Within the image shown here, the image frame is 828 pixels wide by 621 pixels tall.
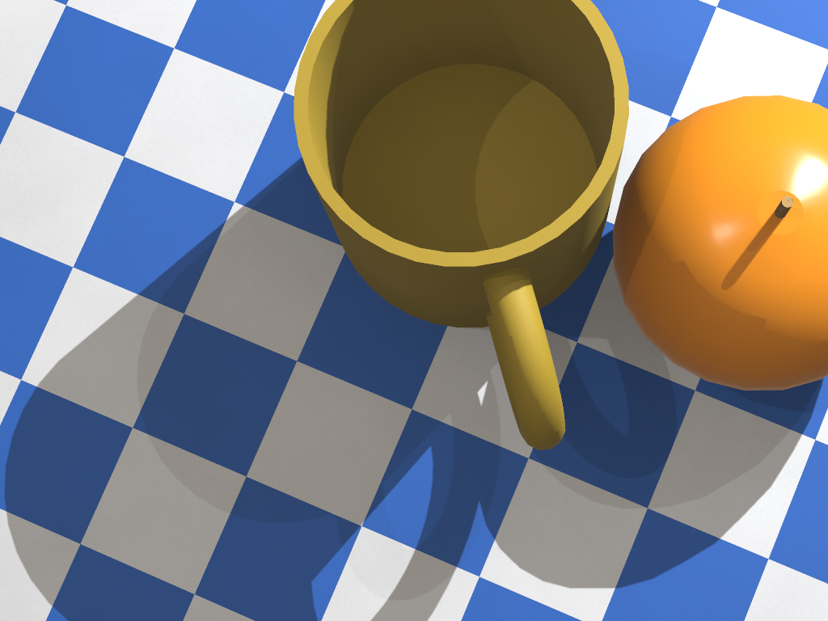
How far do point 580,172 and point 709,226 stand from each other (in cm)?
6.7

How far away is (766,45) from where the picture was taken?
447 millimetres

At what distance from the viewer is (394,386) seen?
0.438 metres

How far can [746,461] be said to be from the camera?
43.0 cm

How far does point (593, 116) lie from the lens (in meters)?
0.419

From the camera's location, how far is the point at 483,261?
0.362 m

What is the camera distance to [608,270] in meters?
0.440

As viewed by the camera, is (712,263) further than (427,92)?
No

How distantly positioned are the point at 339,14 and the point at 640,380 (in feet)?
0.406

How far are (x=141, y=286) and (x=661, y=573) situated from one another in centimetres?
14.8

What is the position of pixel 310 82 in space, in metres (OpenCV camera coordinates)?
(-0.022, -0.048, 0.372)

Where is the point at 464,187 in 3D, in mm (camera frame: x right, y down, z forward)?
(13, -31, 441)

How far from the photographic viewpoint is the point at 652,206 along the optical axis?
38.9cm

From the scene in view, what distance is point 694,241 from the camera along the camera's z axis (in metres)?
0.380

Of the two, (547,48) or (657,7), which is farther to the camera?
(657,7)

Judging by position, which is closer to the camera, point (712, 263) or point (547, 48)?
point (712, 263)

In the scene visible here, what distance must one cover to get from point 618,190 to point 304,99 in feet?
0.344
